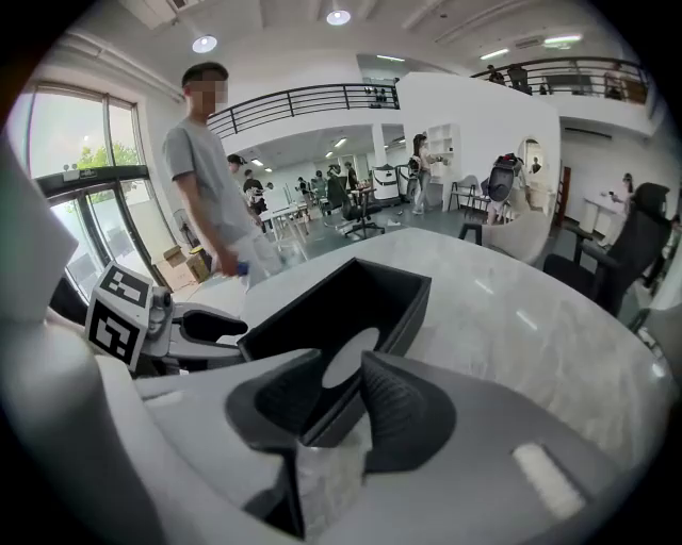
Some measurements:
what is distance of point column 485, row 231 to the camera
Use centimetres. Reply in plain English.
Looking through the camera, point column 485, row 231 is about 77.7 centimeters away.
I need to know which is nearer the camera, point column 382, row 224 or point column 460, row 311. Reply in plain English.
Of point column 382, row 224 and point column 460, row 311, the one in front from the camera's view is point column 460, row 311.
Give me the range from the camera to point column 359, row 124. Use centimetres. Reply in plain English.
Looking through the camera, point column 359, row 124 is about 347.3 centimeters away.
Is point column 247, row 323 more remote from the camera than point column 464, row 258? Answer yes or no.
no
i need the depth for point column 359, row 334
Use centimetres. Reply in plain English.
The range from the camera to point column 359, row 334 is 26.5 centimeters.
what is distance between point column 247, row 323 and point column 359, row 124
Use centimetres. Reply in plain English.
Between point column 247, row 323 and point column 359, row 124, the distance is 526.5 centimeters.
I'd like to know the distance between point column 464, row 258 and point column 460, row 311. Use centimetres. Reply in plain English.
Going straight from point column 464, row 258 to point column 460, row 311 covers 20.3 centimeters.
